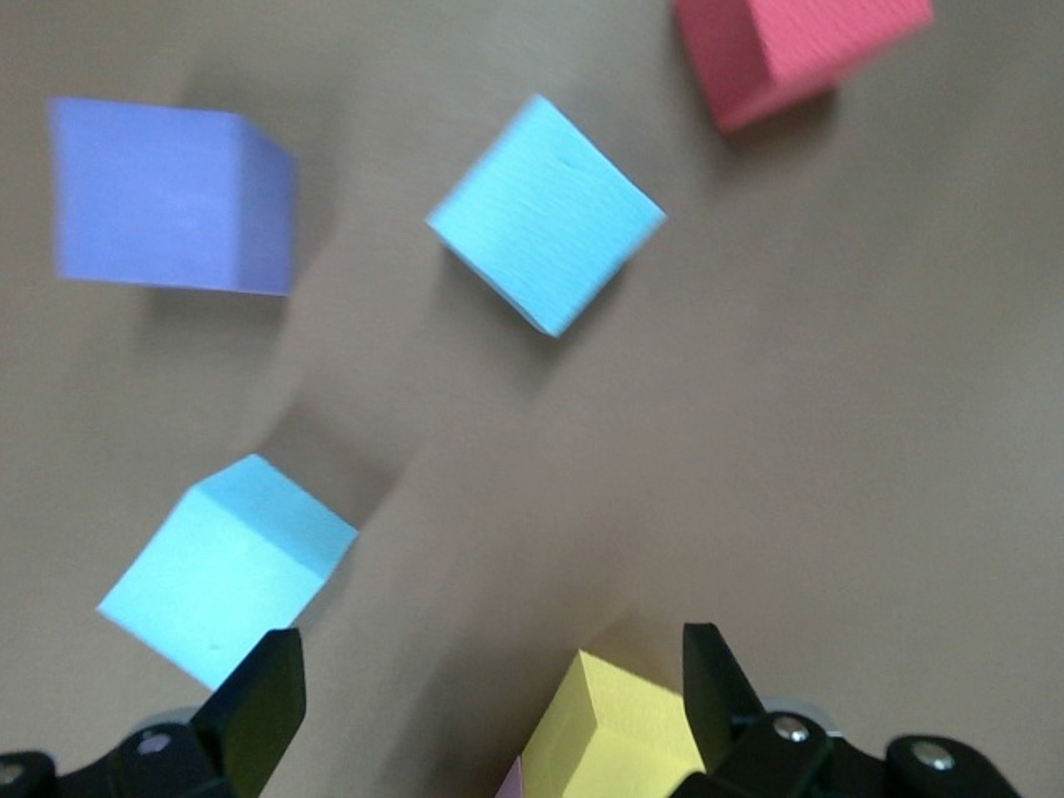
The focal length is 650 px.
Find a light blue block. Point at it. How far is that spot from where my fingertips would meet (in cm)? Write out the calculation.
Where the fingertips would meet: at (493, 636), depth: about 16.4 cm
Light blue block: at (544, 216), depth: about 22.5 cm
Forward = object depth - fingertip depth = 22.5 - 16.4 = 6.1 cm
Right of the fingertips: about 1.4 cm
Down from the fingertips: about -12.5 cm
Straight-line distance = sqrt(forward^2 + right^2 + down^2) = sqrt(6.1^2 + 1.4^2 + (-12.5)^2) = 14.0 cm
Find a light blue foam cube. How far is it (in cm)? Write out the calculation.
Location: (175, 198)
Edges: (165, 287), (176, 109)
Size in the image = sqrt((176 - 165)^2 + (287 - 109)^2) = 178 px
Physical size: about 6.0 cm
Distance = focal length * physical size / size in the image = 650 * 6.0 / 178 = 21.9 cm
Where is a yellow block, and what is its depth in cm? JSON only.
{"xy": [610, 738], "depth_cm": 25.0}
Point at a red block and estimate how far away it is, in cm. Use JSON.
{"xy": [767, 57], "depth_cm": 22.3}
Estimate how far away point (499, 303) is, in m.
0.288
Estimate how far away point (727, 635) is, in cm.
31.6
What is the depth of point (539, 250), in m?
0.227
